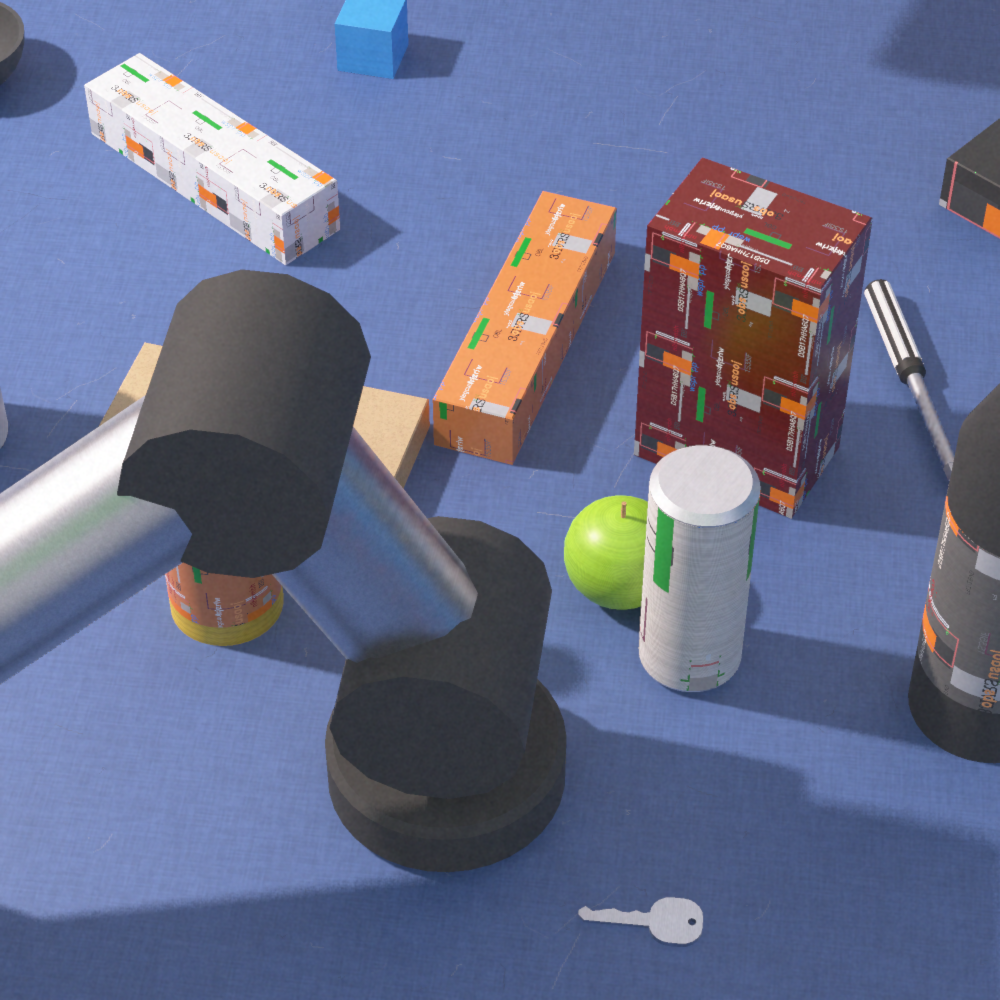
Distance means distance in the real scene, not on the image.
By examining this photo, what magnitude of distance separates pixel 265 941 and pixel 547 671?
21.1cm

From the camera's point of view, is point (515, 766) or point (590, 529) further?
point (590, 529)

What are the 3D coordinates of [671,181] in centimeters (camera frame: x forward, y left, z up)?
(152.6, -10.7, 19.9)

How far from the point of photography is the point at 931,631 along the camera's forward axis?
3.898 ft

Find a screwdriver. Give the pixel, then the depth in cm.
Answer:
[908, 363], 139.3 cm

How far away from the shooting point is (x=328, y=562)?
1057 mm

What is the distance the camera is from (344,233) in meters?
1.49

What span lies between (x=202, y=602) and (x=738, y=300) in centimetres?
31.3

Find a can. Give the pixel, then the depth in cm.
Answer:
[697, 567], 117.6 cm

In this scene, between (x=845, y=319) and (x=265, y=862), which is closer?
(x=265, y=862)

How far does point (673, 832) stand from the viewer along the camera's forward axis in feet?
3.91

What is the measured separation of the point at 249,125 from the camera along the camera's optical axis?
1.50 m

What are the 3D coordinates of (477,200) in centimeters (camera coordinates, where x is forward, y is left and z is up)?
(151.4, 1.4, 18.5)

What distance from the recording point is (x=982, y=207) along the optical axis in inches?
58.43

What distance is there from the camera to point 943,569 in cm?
115.5

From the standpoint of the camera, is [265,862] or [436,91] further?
[436,91]

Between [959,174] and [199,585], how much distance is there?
551mm

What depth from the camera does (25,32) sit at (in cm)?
163.1

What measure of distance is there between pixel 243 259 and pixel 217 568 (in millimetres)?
467
